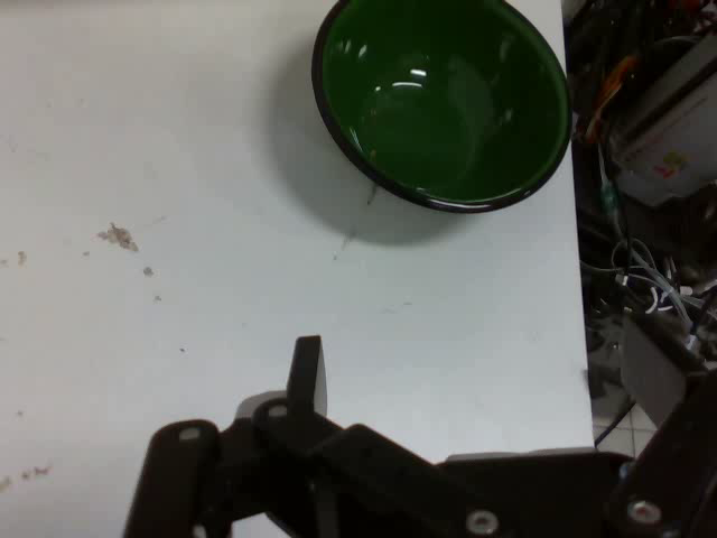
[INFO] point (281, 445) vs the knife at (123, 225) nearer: No knife in this image.
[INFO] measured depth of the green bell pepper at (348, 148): Green bell pepper not visible.
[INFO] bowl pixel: (443, 99)
